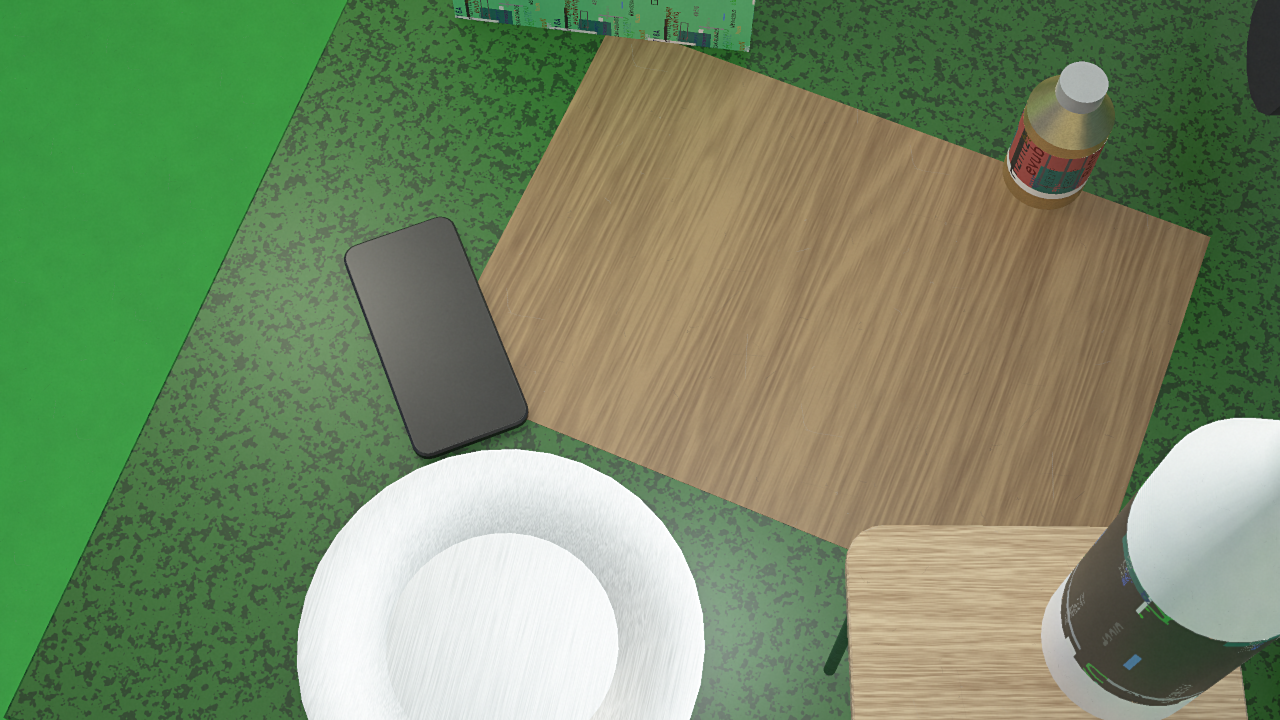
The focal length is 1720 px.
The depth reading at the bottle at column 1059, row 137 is 108.4 cm.
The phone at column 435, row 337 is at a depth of 111.0 cm.
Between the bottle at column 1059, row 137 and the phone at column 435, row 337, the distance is 41.6 cm.
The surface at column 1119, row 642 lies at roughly 69.8 cm from the camera.
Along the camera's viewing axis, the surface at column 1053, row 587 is 80.5 cm out.
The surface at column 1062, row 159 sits 109.9 cm from the camera.
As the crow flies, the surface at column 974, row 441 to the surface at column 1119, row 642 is 39.9 cm.
